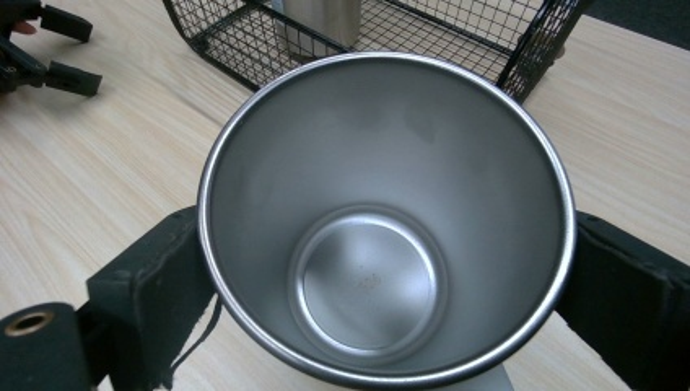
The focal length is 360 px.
Which is further into the scene, point column 61, row 136 or point column 625, row 269? -> The more distant is point column 61, row 136.
Need depth of point column 614, row 108 from the camera. (Unit: centimetres) -> Around 33.2 centimetres.
Checking: how far is point column 572, row 352 from my camera right now, in centimetres? -> The camera is 22.4 centimetres from point column 572, row 352.
Using depth, how far is point column 158, row 126 from point column 572, row 352, in centimetres? -> About 37.2 centimetres apart.
Please verify whether the lens is less than 20 centimetres from point column 158, row 126. True or false? -> false
Tell me the distance from the viewpoint to point column 580, row 186. (Unit: centimetres) -> The depth is 28.8 centimetres.
